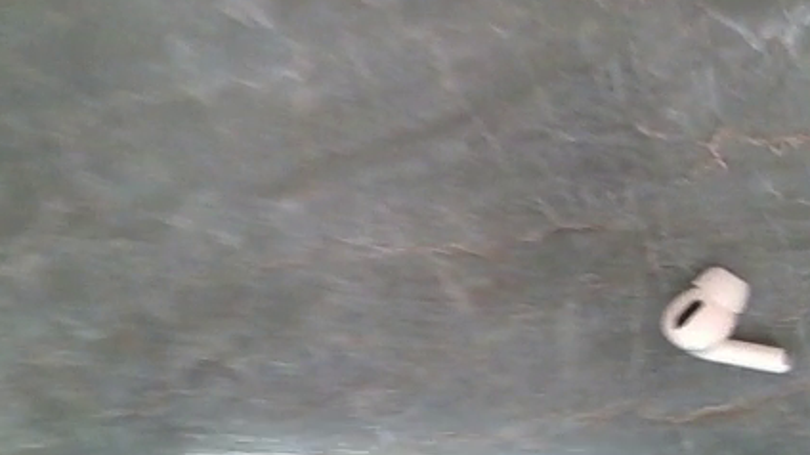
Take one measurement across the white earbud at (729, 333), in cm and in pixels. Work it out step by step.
Actual span ~ 2.9 cm
Edges: (687, 290), (768, 372)
Span in pixels = sqrt((768 - 687)**2 + (372 - 290)**2) = 115 px
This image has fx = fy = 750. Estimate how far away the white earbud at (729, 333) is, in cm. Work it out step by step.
Depth = focal length * actual span / span in pixels = 750 * 2.9 / 115 = 18.9 cm
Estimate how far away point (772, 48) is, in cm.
17.6
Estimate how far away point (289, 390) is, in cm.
21.7
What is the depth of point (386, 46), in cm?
19.2
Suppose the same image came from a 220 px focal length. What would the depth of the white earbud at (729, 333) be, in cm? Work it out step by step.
Depth = focal length * actual span / span in pixels = 220 * 2.9 / 115 = 5.5 cm
